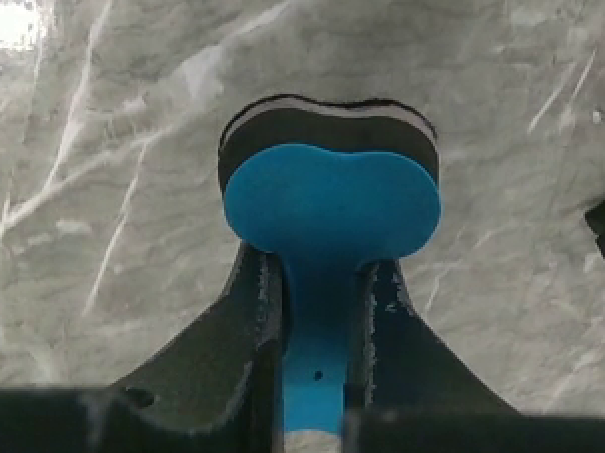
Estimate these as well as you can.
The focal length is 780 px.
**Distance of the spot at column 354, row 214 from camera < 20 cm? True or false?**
true

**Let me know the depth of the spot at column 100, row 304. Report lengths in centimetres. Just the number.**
23.7

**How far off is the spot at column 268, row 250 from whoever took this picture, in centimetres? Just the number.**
12.8

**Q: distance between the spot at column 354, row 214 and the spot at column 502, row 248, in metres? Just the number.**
0.142

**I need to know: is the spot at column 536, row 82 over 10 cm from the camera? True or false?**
true

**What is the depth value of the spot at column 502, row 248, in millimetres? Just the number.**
253

